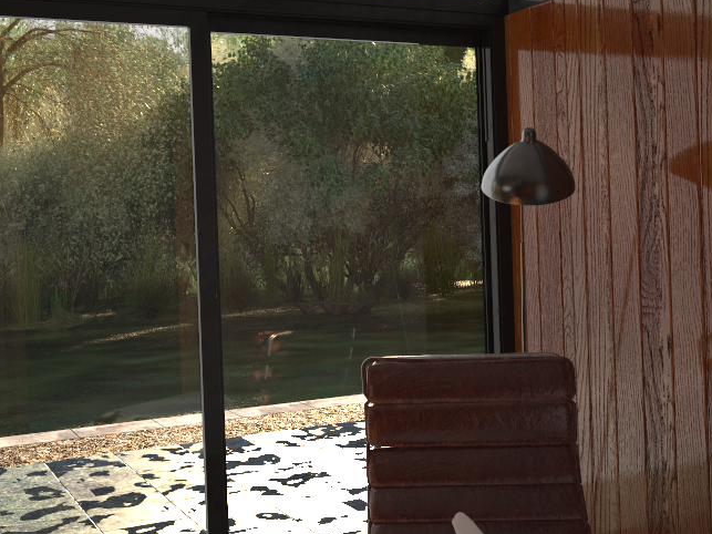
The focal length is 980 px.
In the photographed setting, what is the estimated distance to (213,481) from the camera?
2.97 metres

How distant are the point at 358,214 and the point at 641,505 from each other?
4.08 feet

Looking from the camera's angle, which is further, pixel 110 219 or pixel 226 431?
pixel 226 431

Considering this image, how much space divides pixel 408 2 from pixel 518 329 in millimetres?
1175

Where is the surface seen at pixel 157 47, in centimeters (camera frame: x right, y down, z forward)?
(-58, -65, 287)

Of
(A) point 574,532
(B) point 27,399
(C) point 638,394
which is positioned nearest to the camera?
(A) point 574,532

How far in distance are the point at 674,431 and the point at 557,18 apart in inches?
52.4

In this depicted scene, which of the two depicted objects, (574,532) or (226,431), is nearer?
(574,532)

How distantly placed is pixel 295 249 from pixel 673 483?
1.32 m

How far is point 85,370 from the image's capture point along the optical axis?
9.18 feet

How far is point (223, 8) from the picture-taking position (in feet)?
9.62

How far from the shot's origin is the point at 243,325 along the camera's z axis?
3.06 meters

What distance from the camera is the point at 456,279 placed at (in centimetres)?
341

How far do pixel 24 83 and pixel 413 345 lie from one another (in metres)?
1.50

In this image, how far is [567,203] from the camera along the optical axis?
3.15 m

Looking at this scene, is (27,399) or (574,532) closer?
(574,532)

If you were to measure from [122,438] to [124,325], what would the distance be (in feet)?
1.07

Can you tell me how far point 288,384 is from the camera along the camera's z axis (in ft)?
10.3

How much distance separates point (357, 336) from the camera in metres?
3.24

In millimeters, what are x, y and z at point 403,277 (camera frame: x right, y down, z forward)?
(160, 35, 3312)

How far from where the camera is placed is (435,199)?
11.0 feet

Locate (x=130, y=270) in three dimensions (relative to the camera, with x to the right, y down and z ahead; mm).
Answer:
(-658, 11, 2847)

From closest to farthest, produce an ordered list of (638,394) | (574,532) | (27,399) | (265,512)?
(574,532) → (27,399) → (638,394) → (265,512)
